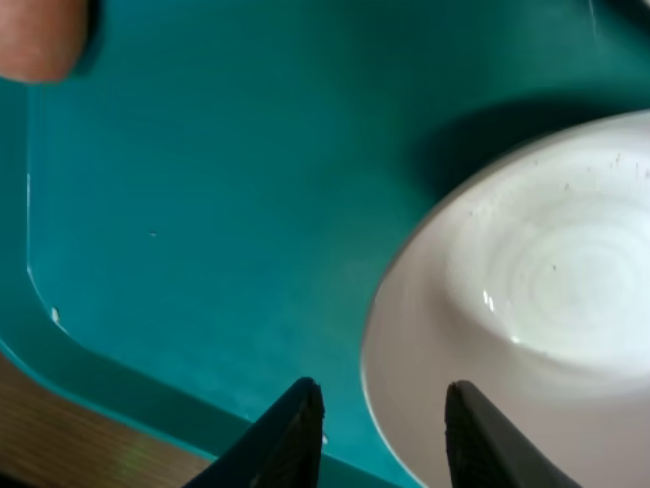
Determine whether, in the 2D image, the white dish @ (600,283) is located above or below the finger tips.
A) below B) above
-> B) above
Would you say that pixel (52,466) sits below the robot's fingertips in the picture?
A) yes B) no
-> A) yes
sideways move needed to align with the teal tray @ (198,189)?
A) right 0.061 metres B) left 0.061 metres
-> B) left 0.061 metres
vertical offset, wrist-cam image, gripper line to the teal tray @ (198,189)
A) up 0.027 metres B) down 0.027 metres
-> A) up 0.027 metres
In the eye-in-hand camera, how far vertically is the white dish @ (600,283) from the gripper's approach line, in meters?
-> up 0.007 metres
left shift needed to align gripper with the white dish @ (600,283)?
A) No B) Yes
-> A) No
